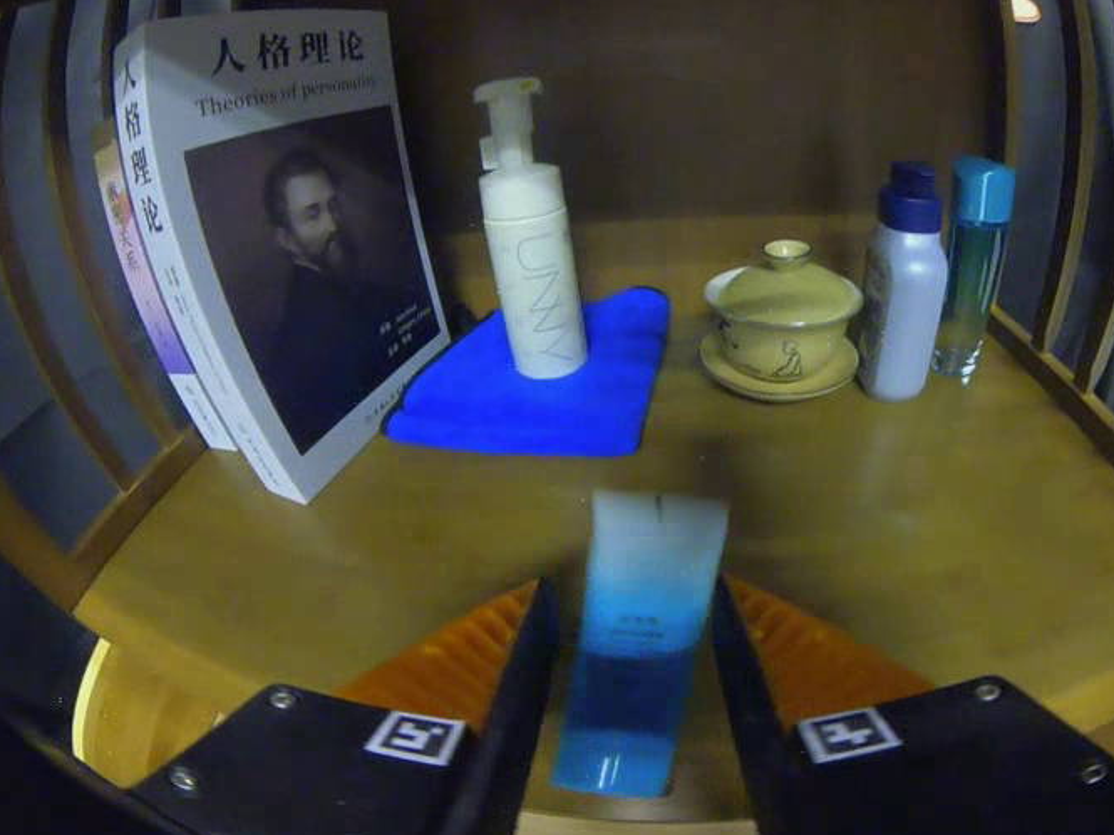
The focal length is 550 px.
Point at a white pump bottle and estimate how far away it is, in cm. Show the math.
Pixel: (531, 245)
Opposite edges: (485, 236), (568, 222)
Size in pixels = sqrt((568 - 485)^2 + (236 - 222)^2) = 84 px
Actual size ≈ 4.4 cm
Distance from the camera = focal length * actual size / size in pixels = 550 * 4.4 / 84 = 28.8 cm
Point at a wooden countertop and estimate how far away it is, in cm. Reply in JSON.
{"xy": [915, 520], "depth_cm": 19.9}
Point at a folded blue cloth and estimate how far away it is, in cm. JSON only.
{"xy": [530, 394], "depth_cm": 28.2}
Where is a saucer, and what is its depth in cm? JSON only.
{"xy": [784, 389], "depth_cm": 27.3}
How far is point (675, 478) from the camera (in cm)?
24.3
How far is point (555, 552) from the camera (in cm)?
20.6
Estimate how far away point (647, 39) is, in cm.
29.7
